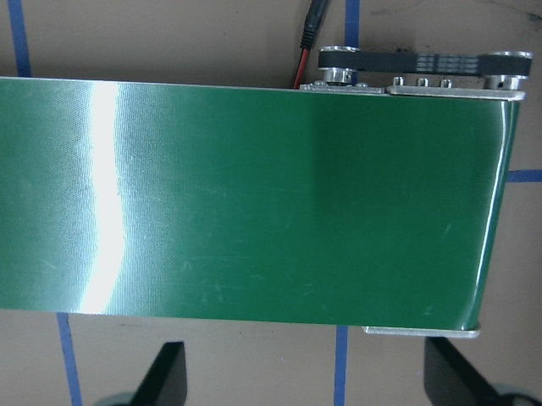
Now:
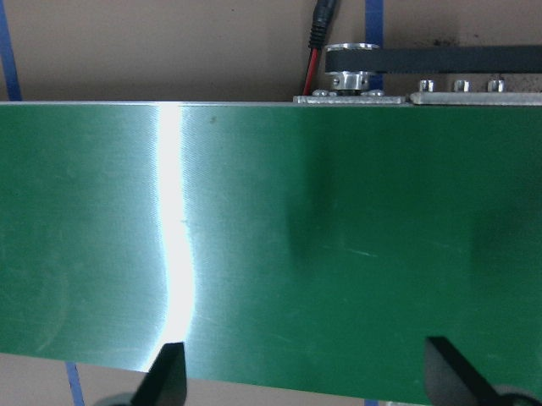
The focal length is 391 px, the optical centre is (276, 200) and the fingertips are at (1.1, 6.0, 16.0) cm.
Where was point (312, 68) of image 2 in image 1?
[302, 64]
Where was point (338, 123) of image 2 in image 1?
[335, 106]
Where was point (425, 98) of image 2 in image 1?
[399, 90]
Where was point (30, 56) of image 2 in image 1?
[43, 39]
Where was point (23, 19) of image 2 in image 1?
[39, 6]
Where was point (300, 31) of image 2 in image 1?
[292, 34]
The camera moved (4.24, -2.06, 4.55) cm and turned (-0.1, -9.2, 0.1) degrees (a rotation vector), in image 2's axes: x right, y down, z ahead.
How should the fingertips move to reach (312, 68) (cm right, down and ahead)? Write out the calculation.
Same point in image 1: (302, 64)
Lens distortion: small
With the camera's turn undone = (302, 64) rotated by (0.1, 9.2, -0.1) degrees = (366, 60)
Shift in x = 366 - 312 = 54 px
Pixels from centre = 366 - 276 = 90 px
Depth = (focal length × move right - pixels from centre × move ahead) / shift = (391 × 4.24 - 90 × 4.55) / 54 = (1657.84 - 409.5) / 54 = 1248.34 / 54 = 23.1 cm
Right of the camera = (x - centre x) × depth / focal length = (312 - 276) × 23.1 / 391 = 2.1 cm
Down from the camera = (y - centre y) × depth / focal length = (68 - 200) × 23.1 / 391 = -7.8 cm
From the fingertips = (right, down, depth) - fingertips = (2.1, -7.8, 23.1) - (1.1, 6.0, 16.0) = (1.0, -13.8, 7.1) cm
Between the fingers? no
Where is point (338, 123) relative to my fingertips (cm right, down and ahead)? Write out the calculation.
Same point in image 1: (335, 106)
Lens distortion: small
With the camera's turn undone = (335, 106) rotated by (0.1, 9.2, -0.1) degrees = (401, 101)
Shift in x = 401 - 338 = 63 px
Pixels from centre = 401 - 276 = 125 px
Depth = (focal length × move right - pixels from centre × move ahead) / shift = (391 × 4.24 - 125 × 4.55) / 63 = (1657.84 - 568.75) / 63 = 1089.09 / 63 = 17.3 cm
Right of the camera = (x - centre x) × depth / focal length = (338 - 276) × 17.3 / 391 = 2.7 cm
Down from the camera = (y - centre y) × depth / focal length = (123 - 200) × 17.3 / 391 = -3.4 cm
From the fingertips = (right, down, depth) - fingertips = (2.7, -3.4, 17.3) - (1.1, 6.0, 16.0) = (1.6, -9.4, 1.3) cm
Between the fingers? no
